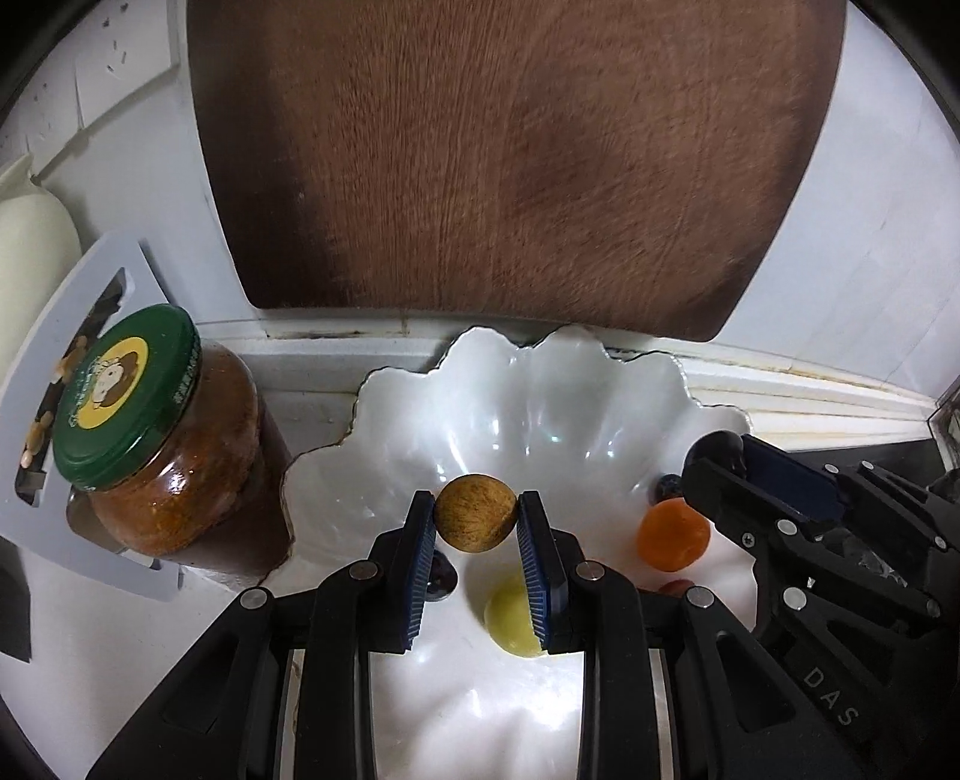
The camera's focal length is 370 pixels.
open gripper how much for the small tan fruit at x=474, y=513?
2.6cm
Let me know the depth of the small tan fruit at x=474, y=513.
10.8cm
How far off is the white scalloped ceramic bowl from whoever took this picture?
23.4cm
